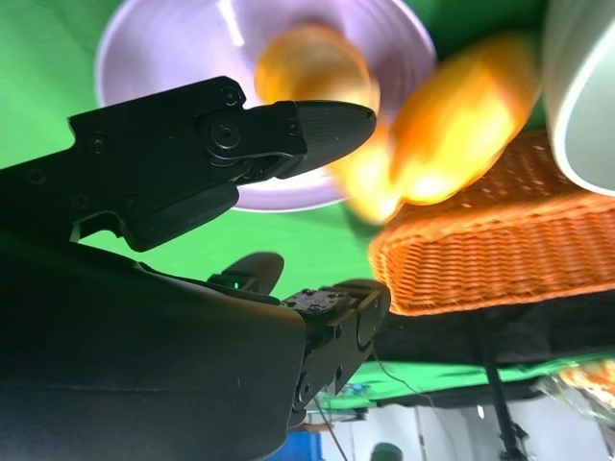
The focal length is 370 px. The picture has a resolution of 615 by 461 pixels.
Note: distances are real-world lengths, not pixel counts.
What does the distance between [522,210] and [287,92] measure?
6.07 inches

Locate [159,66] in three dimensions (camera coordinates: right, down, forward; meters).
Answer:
(-0.086, -0.091, 0.207)

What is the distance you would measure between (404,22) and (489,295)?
282mm

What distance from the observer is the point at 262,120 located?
8.8 cm

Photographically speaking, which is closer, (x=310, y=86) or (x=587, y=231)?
(x=310, y=86)

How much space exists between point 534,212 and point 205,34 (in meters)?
0.211

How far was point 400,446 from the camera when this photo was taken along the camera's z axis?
1.430m

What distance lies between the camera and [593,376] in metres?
0.750

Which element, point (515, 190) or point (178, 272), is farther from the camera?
point (178, 272)

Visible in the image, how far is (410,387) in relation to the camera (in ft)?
3.052

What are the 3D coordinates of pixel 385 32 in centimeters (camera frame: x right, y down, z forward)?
(3.8, -10.4, 19.5)

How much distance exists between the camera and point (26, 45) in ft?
0.631

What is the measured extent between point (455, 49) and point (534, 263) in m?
0.245

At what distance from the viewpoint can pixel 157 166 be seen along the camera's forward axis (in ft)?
0.242

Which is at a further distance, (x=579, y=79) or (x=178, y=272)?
(x=178, y=272)

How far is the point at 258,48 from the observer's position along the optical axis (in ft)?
0.663

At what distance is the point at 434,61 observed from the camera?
0.204 meters
